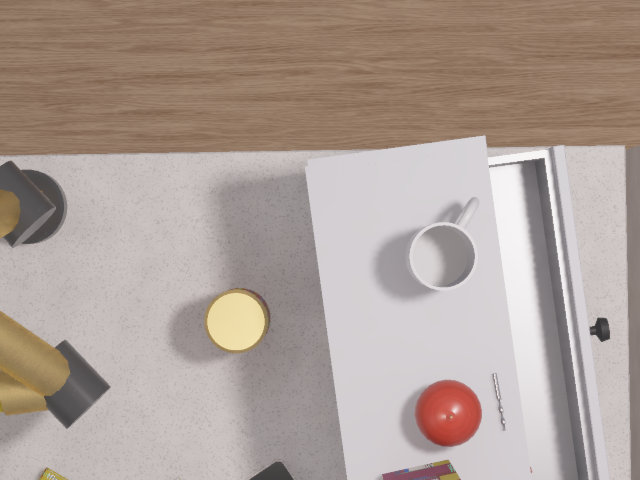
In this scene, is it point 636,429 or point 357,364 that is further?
point 636,429

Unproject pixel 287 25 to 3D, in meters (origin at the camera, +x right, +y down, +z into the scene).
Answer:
(-0.057, -0.377, 3.035)

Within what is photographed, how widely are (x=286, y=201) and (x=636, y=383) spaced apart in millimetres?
575

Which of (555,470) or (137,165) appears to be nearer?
(555,470)

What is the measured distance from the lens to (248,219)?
6.901ft

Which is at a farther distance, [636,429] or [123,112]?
[123,112]

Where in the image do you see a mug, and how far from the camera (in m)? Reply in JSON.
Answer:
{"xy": [444, 252], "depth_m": 1.834}

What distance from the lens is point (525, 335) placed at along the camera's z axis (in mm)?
1960

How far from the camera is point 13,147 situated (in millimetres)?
3034

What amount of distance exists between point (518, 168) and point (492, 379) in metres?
0.27

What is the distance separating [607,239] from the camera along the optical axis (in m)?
2.10

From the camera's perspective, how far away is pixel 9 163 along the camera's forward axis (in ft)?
6.43

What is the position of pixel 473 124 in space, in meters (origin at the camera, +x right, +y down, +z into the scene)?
(0.270, -0.203, 3.034)

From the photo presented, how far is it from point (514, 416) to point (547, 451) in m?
0.14

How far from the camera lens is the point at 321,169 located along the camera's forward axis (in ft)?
6.03

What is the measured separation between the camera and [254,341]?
1.99m

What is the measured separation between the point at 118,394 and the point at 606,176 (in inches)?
25.64

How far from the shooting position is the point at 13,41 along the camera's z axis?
9.958 ft
